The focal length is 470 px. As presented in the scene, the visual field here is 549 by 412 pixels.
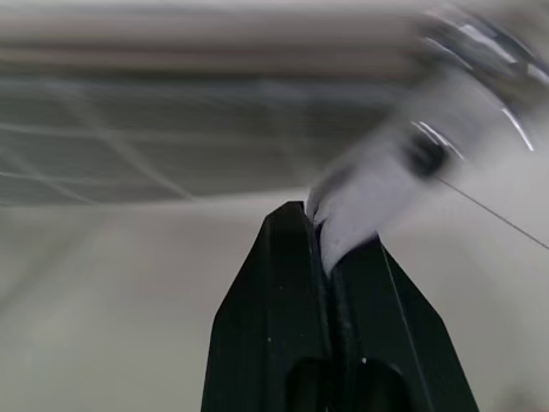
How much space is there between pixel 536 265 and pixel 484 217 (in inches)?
1.24

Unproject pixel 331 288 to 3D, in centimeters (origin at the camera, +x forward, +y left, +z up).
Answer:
(6.7, -0.8, -1.2)

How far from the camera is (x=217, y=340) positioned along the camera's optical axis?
62 mm

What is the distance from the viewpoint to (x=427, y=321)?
0.211ft

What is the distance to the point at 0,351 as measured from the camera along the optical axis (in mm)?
168

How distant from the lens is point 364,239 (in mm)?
72

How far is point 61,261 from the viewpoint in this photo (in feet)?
0.62

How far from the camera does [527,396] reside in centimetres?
17.9

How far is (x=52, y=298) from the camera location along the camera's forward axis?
181mm

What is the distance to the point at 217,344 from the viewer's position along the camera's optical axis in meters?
0.06

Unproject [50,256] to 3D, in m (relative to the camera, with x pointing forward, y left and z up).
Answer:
(0.192, 0.093, -0.021)

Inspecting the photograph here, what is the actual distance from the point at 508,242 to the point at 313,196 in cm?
18.6

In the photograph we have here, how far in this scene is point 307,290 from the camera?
0.07 m

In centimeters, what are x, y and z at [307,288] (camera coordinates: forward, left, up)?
(6.5, -0.5, -1.1)
